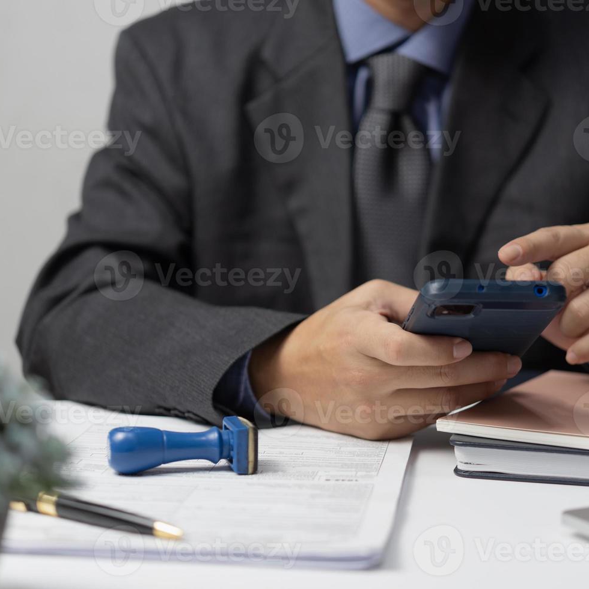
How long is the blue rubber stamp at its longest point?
84 millimetres
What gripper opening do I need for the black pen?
10 millimetres
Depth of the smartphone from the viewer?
655 millimetres
